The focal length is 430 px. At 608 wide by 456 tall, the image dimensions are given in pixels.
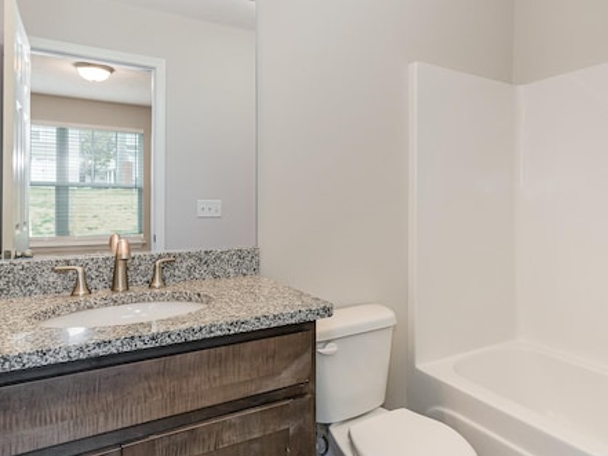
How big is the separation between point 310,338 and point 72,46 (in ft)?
3.93

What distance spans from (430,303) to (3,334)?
1.62 m

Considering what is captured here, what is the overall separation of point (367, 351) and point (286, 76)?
112 centimetres

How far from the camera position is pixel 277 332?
1.13 metres

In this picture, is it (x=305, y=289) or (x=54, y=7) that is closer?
(x=54, y=7)

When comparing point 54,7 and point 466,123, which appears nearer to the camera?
point 54,7

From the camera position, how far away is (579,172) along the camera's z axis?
6.44ft

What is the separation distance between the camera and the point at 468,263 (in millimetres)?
2123

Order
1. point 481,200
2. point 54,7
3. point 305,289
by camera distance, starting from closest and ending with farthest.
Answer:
point 54,7 → point 305,289 → point 481,200

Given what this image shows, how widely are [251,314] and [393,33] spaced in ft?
4.85

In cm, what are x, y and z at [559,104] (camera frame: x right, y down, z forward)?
(129, -62, 204)

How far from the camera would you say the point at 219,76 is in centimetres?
163

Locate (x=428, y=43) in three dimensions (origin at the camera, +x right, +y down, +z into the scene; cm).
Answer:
(61, -90, 201)

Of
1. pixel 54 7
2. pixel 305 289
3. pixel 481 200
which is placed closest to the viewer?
pixel 54 7

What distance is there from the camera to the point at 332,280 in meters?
1.83

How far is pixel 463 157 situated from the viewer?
209 centimetres

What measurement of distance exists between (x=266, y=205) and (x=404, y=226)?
2.29ft

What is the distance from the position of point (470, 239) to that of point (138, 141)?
1575 millimetres

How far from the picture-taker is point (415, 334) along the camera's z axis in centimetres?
198

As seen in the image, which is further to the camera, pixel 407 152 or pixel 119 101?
pixel 407 152

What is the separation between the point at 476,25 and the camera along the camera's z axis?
7.12ft

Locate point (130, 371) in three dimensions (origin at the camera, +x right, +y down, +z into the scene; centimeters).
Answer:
(-36, 30, 96)

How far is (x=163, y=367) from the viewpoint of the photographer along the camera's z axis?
988 millimetres
